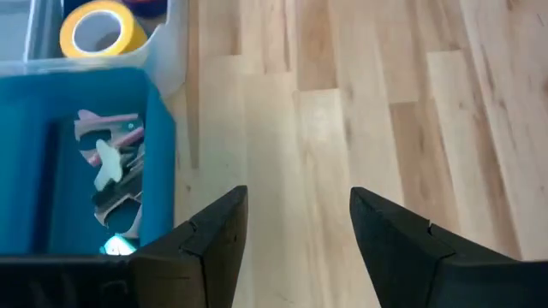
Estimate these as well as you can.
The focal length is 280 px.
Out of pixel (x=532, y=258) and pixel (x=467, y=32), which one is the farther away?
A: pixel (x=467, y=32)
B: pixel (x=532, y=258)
A
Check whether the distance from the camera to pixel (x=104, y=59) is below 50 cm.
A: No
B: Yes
B
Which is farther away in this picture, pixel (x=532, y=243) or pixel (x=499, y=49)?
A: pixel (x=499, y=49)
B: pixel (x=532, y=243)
A
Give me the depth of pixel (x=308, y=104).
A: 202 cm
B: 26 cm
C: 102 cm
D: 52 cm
B
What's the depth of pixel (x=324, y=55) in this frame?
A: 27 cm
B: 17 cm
A
